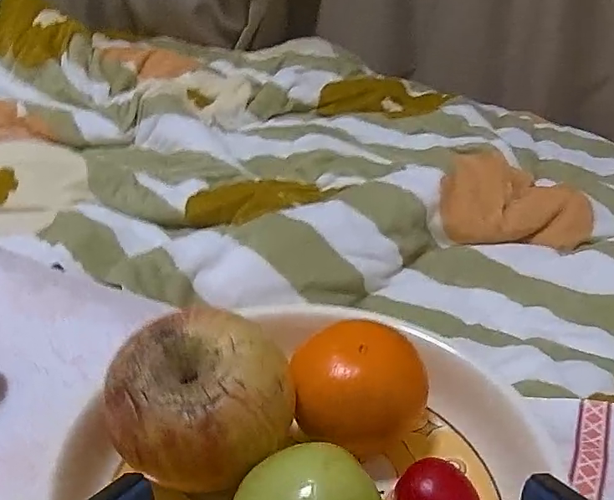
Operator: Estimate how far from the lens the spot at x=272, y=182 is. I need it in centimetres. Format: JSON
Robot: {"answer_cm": 85.0}
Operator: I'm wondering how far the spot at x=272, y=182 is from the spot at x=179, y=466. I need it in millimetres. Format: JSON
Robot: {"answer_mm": 671}
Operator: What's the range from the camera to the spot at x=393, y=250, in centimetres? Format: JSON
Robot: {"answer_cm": 71.9}
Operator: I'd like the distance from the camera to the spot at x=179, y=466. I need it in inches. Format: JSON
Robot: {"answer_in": 7.9}
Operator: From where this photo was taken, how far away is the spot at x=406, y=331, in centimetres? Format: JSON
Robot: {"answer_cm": 28.5}
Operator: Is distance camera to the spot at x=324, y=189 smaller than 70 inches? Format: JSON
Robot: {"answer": true}
